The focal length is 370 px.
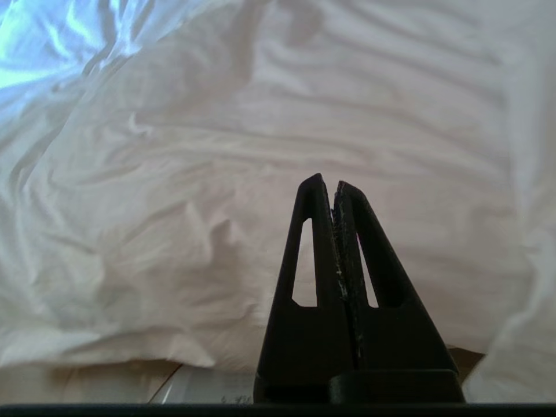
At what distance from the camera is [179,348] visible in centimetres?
48.2

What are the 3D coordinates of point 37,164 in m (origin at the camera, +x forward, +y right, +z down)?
(0.530, -0.325, -0.059)

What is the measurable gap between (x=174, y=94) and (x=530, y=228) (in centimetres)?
43.3

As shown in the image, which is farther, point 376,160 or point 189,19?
point 189,19

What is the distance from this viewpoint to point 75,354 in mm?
482

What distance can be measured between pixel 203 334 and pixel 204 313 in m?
0.029

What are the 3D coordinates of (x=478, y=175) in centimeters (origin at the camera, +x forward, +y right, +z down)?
(34.9, 19.3, -3.2)

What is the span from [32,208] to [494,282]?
553 millimetres

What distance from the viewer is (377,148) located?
39.1 centimetres

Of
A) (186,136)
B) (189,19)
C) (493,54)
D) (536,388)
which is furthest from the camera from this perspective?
(189,19)

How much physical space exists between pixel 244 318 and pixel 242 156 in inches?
7.71

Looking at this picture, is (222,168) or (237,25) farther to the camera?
(237,25)

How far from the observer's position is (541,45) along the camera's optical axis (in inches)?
12.71

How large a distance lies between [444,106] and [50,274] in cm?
50.5

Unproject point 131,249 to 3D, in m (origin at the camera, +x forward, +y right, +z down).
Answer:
(0.437, -0.166, 0.046)

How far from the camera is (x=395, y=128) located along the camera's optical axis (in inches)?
15.52

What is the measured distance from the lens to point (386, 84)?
1.367 ft

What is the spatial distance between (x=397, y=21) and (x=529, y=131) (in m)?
0.227

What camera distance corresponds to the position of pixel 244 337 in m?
0.467

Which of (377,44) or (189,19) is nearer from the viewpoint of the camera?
(377,44)

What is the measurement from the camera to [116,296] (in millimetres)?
458

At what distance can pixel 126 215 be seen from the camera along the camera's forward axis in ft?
1.454

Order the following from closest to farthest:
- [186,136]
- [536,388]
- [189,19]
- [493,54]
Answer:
[536,388] < [493,54] < [186,136] < [189,19]
